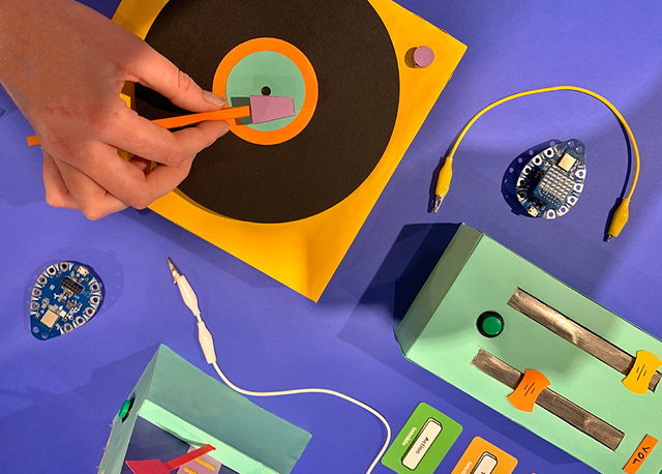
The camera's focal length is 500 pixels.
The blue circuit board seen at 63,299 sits 32.1 cm from the camera.
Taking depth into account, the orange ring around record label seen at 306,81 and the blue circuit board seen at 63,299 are 20.6 cm apart.
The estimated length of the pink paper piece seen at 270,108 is 2.5 cm.
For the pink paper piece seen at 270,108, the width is 1.5 cm.
